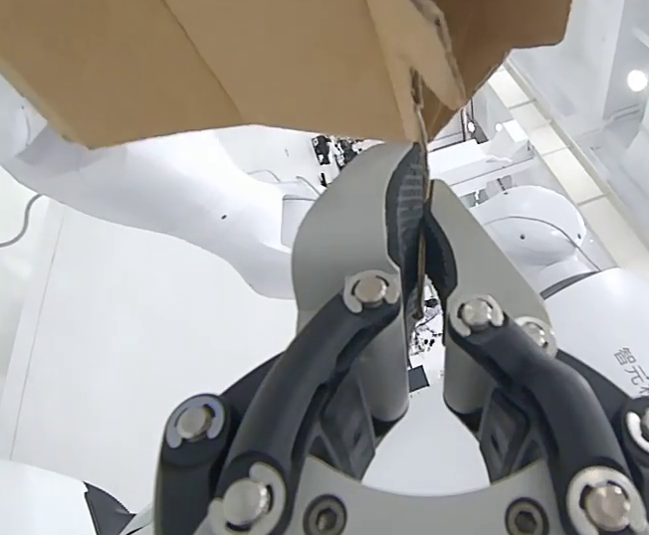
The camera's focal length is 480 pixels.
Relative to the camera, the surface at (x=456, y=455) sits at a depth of 41 centimeters.
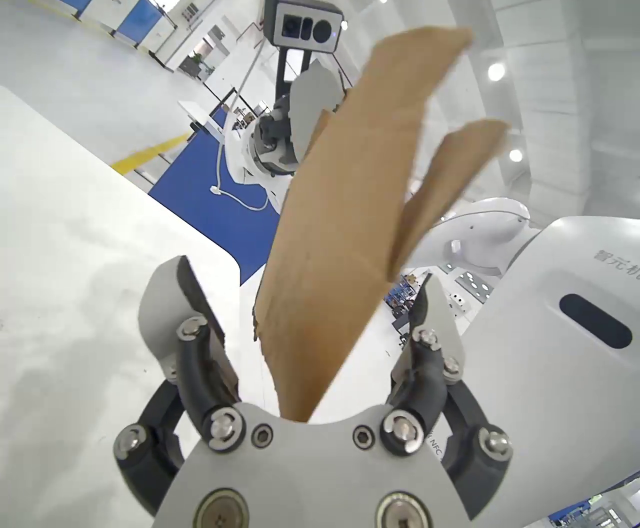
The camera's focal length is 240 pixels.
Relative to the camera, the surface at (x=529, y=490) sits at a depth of 22 centimeters.
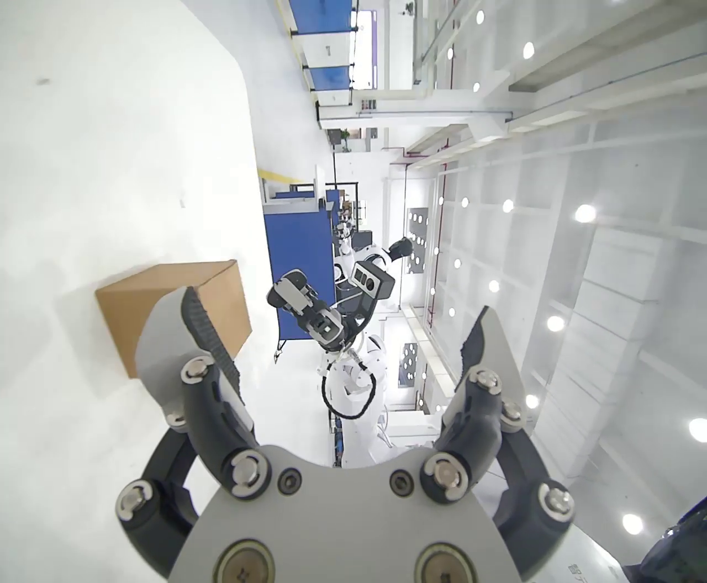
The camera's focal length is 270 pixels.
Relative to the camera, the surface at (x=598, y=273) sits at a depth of 389 centimeters.
